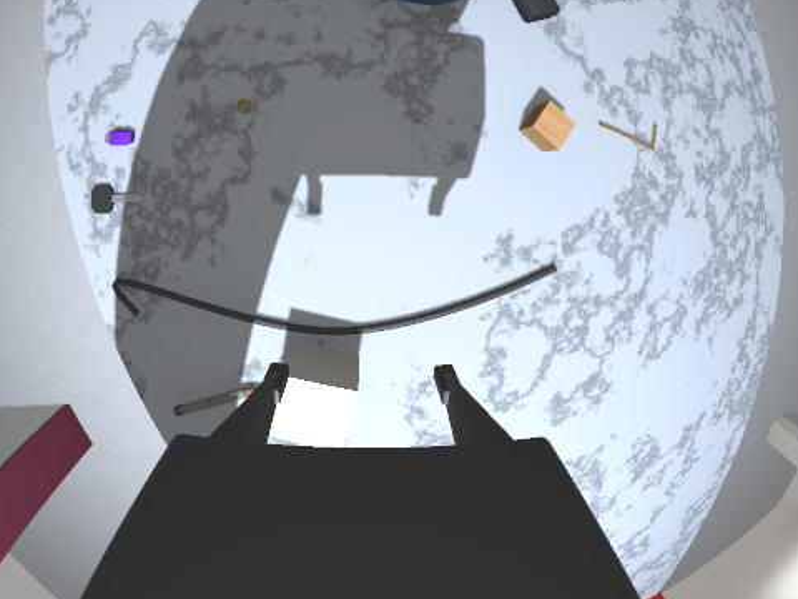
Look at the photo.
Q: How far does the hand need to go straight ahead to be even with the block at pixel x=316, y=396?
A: 5.7cm
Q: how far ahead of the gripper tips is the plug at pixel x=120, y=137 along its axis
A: 10.5cm
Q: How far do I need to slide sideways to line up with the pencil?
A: left 12.8cm
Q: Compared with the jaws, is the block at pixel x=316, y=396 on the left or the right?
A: left
